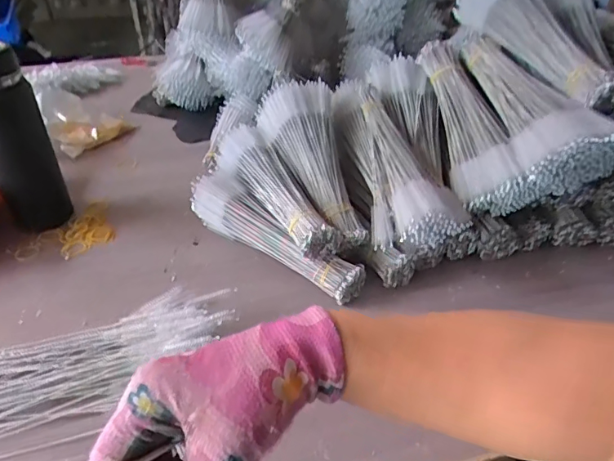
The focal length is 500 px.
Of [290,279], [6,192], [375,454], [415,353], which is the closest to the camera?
[415,353]

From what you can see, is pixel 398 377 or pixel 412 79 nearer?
pixel 398 377

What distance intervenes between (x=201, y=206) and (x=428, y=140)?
1.006 feet

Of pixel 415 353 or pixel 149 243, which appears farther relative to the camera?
pixel 149 243

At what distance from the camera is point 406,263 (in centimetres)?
57.7

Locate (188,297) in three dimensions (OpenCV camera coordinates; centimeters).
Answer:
(-13.1, 7.3, 54.7)

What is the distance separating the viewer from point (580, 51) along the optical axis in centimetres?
63.1

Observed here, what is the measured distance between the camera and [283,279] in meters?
0.589

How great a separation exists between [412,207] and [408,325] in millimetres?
297

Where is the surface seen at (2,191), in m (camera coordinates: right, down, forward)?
(-0.395, -0.050, 0.643)

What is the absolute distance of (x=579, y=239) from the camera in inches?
24.52

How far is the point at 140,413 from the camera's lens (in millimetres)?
235

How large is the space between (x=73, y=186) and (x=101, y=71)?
45.7 centimetres

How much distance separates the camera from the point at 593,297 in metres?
0.582

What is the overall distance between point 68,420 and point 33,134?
37.2 cm

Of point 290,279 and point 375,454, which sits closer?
point 375,454

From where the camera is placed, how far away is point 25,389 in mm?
463

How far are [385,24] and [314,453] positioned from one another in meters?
0.772

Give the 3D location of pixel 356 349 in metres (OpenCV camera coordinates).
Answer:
(0.026, 0.062, 0.259)

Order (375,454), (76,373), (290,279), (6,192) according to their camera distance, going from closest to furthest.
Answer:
(375,454), (76,373), (290,279), (6,192)

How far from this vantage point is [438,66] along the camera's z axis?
2.136 feet

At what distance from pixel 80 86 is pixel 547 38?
90.5cm

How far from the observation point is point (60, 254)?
63.6cm
